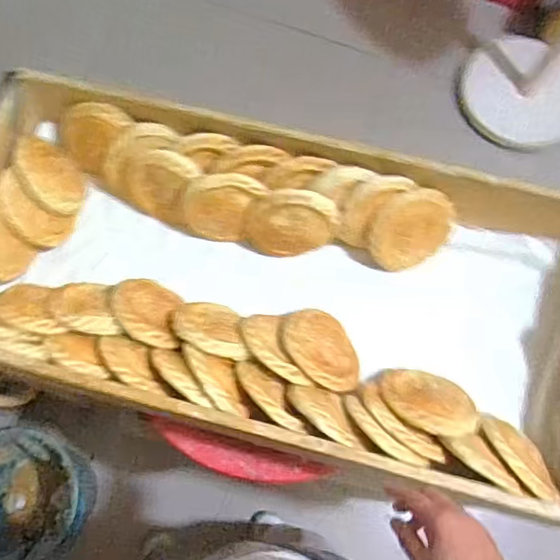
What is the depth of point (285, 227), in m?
0.817
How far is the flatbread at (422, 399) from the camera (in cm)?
76.4
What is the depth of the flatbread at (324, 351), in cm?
77.9
